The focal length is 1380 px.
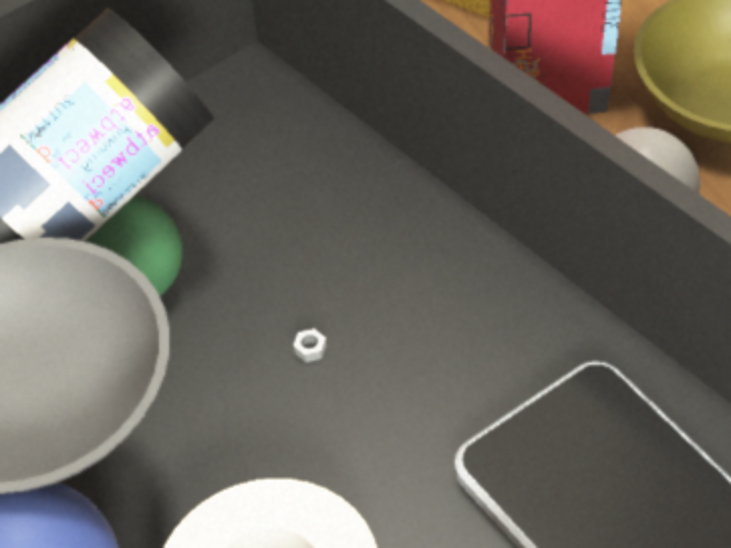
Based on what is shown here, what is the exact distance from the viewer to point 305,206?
532mm

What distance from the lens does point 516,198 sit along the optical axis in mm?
501

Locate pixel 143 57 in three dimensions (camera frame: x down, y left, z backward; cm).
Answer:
(-6.8, 6.9, -44.4)

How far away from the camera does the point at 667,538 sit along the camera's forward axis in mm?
424

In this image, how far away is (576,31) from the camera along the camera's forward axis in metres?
0.526

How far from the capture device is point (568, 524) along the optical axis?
0.430 m

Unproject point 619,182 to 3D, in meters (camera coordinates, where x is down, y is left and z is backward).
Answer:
(-0.030, -0.083, -0.445)

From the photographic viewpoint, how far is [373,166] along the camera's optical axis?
54.4cm

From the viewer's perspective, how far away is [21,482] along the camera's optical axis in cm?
38.6

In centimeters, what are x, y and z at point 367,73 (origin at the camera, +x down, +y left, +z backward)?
(-7.7, -0.1, -53.5)

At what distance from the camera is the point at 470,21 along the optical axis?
0.601 m

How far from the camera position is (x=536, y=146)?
0.472 m
